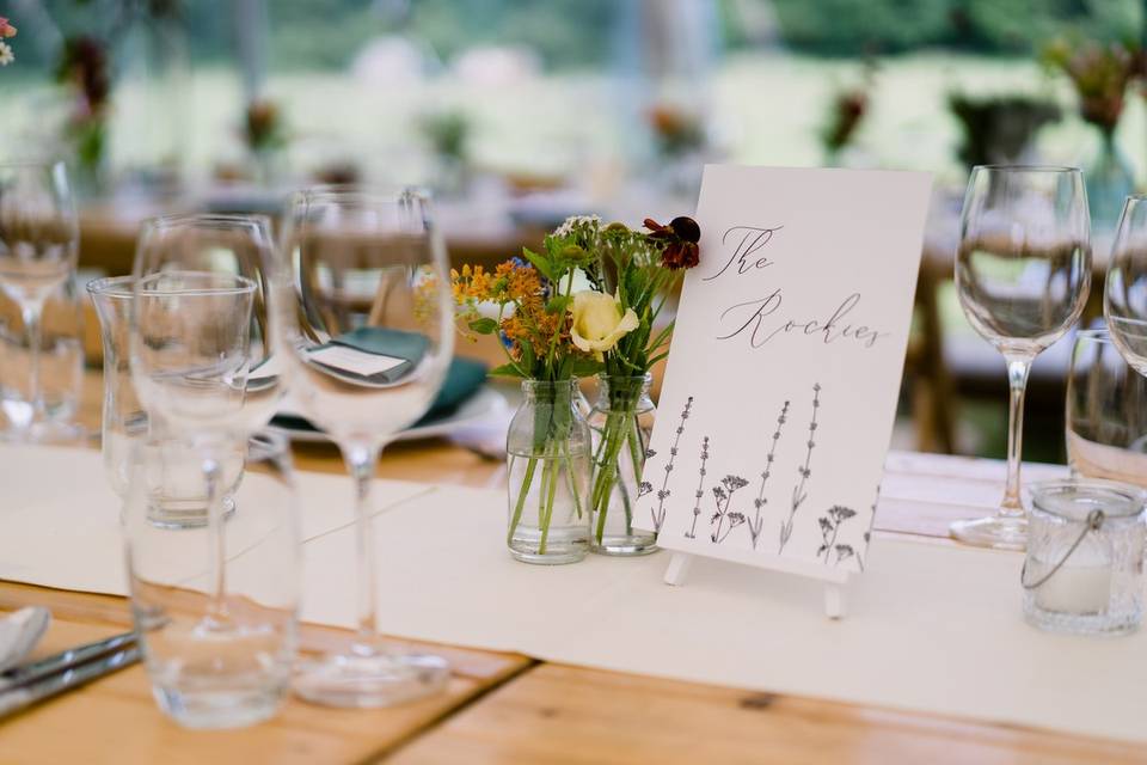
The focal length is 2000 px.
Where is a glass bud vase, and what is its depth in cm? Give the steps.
Location: (549, 476)
Endpoints: (549, 383), (549, 562)
Apparent span = 562 - 383 = 179 px
Real span ≈ 9.7 cm
Depth = focal length * real span / apparent span = 2000 * 9.7 / 179 = 108.4 cm
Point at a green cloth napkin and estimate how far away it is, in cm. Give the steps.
Location: (439, 410)
Endpoints: (274, 424), (484, 379)
Apparent span = sqrt((484 - 274)^2 + (424 - 379)^2) = 215 px
Real span ≈ 15.5 cm
Depth = focal length * real span / apparent span = 2000 * 15.5 / 215 = 144.2 cm
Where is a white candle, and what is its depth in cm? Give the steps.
Location: (1077, 589)
Endpoints: (1036, 598), (1110, 581)
Apparent span = sqrt((1110 - 1036)^2 + (598 - 581)^2) = 76 px
Real span ≈ 3.7 cm
Depth = focal length * real span / apparent span = 2000 * 3.7 / 76 = 97.4 cm
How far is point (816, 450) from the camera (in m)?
1.029
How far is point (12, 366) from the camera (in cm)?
150.5
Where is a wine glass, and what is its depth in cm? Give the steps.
Location: (365, 385)
Endpoints: (365, 191), (368, 704)
Apparent span = sqrt((368 - 365)^2 + (704 - 191)^2) = 513 px
Real span ≈ 23.4 cm
Depth = focal length * real span / apparent span = 2000 * 23.4 / 513 = 91.2 cm
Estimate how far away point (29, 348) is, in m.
1.478
